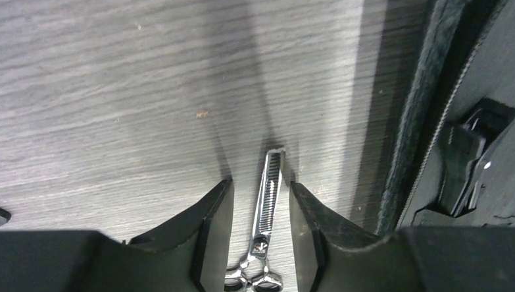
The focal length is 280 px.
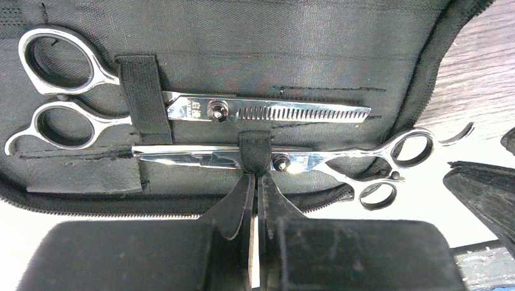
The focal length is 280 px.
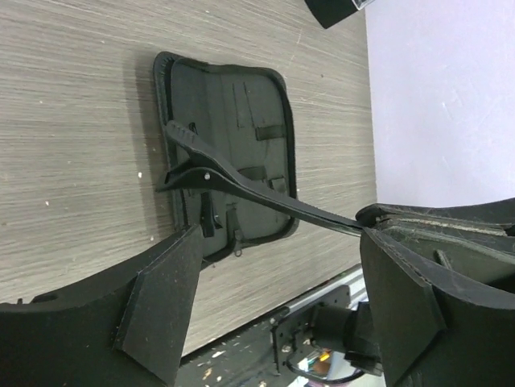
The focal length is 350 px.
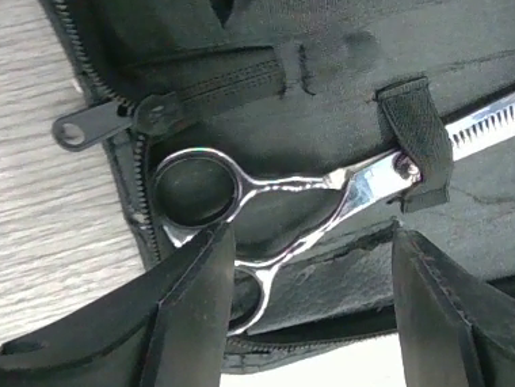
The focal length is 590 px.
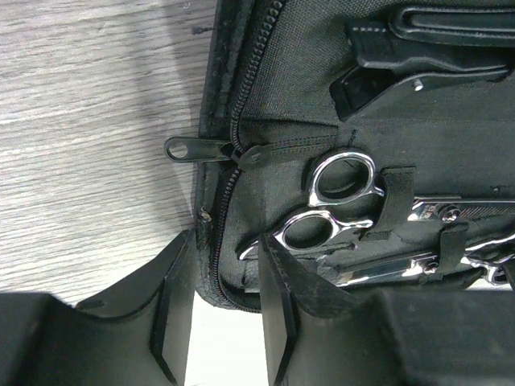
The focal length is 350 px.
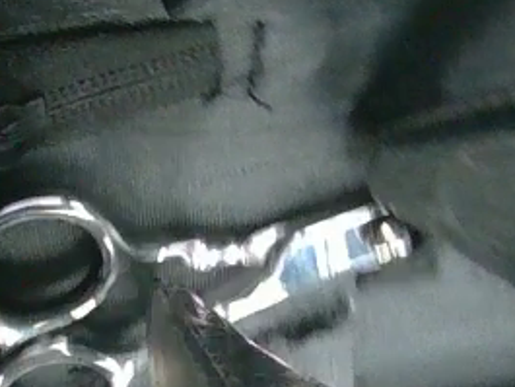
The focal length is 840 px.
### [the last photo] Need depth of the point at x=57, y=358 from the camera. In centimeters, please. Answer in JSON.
{"answer_cm": 15.2}

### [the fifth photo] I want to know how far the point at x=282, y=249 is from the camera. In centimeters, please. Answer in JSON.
{"answer_cm": 11.4}

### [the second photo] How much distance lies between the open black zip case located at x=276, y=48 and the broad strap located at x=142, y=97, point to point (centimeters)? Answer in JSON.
{"answer_cm": 6.0}

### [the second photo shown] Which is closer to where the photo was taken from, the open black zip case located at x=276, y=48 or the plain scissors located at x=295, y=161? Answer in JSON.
{"answer": "open black zip case"}

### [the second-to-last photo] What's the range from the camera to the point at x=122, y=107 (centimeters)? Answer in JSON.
{"answer_cm": 11.1}

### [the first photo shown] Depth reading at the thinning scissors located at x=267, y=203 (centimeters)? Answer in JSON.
{"answer_cm": 15.9}

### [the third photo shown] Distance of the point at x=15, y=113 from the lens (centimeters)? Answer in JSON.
{"answer_cm": 27.1}

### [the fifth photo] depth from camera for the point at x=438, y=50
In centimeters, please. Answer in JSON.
{"answer_cm": 8.8}

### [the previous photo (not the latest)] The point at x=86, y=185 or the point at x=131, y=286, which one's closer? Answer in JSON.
{"answer": "point at x=131, y=286"}

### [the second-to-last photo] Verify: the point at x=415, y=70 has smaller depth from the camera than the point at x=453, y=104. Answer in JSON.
{"answer": true}

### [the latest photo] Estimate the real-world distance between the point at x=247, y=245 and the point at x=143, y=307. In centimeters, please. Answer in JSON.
{"answer_cm": 2.3}

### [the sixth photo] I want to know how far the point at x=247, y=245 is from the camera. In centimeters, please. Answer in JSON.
{"answer_cm": 16.3}

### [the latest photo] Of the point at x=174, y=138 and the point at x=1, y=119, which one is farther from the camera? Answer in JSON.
{"answer": "point at x=174, y=138"}

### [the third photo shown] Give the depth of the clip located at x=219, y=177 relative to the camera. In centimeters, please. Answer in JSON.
{"answer_cm": 13.3}

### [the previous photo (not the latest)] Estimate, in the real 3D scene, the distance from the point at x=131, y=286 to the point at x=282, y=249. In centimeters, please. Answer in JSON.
{"answer_cm": 5.1}

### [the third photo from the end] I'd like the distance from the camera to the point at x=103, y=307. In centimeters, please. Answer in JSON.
{"answer_cm": 9.4}

